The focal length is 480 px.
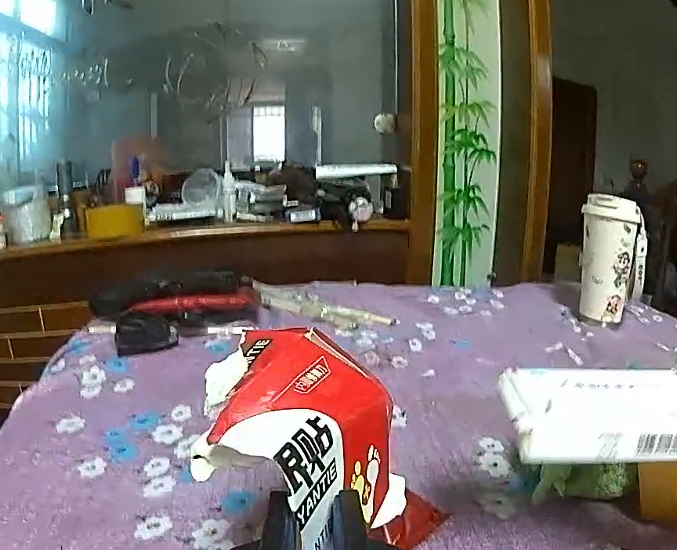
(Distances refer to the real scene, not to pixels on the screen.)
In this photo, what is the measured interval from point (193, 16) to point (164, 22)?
0.062 meters

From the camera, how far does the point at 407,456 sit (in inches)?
12.07

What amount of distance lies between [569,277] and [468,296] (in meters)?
3.170

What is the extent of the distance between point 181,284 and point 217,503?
0.356 metres

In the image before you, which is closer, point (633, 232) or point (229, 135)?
point (633, 232)

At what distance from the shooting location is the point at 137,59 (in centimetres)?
89.4

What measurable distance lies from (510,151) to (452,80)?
20.2 centimetres

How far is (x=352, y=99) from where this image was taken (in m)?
0.983

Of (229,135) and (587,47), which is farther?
(587,47)

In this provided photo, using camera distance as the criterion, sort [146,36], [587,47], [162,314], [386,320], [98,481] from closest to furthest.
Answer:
[98,481]
[162,314]
[386,320]
[146,36]
[587,47]

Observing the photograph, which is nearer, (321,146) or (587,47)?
(321,146)

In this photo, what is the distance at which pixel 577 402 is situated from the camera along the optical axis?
174 mm

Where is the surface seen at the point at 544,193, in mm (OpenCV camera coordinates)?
(424, -185, 937)

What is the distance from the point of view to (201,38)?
0.906 metres

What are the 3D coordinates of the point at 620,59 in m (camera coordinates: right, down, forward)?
(2.917, -2.439, 4.106)

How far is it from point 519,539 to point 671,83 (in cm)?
576.3

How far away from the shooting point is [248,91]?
94.5 cm

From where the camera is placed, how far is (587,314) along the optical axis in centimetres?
64.1

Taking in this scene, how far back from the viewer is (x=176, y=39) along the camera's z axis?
89.8 centimetres

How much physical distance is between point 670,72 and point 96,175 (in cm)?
561.4

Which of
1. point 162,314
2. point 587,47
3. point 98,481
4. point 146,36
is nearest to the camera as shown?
point 98,481

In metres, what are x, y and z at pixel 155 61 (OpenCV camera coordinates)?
(-0.369, -0.471, 0.901)

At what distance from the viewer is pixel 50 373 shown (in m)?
0.419
